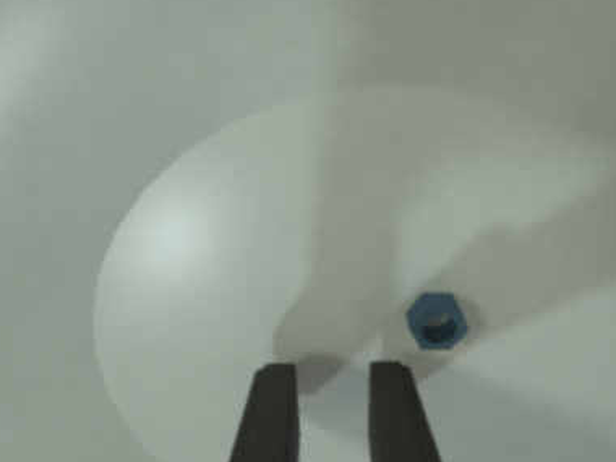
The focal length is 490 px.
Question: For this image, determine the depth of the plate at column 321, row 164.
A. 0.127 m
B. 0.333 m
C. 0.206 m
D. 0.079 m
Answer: D

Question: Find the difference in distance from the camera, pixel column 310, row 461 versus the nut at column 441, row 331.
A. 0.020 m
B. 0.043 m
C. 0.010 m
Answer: A

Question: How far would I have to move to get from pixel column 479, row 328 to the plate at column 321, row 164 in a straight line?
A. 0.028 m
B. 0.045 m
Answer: B

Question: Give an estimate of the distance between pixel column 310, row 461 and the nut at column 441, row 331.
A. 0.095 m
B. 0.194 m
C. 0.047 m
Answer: C

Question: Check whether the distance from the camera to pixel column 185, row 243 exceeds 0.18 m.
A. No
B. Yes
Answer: A

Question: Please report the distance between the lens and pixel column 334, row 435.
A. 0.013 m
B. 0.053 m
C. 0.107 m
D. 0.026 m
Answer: C

